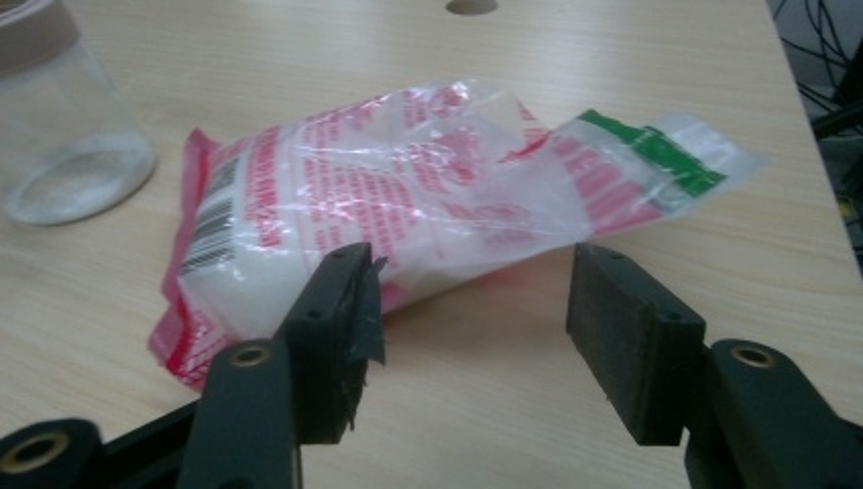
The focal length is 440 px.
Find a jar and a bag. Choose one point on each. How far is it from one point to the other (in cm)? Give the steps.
Jar: at (62, 143), depth ≈ 21.2 cm
Bag: at (438, 192), depth ≈ 17.3 cm
Offset in the image plane ≈ 18.3 cm
Depth offset = 21.2 - 17.3 = 3.9 cm
Straight-line distance = √(offset in the image plane² + depth offset²) = √(18.3² + 3.9²) = 18.7 cm
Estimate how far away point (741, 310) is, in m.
0.172
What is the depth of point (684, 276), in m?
0.185
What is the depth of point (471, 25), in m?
0.378
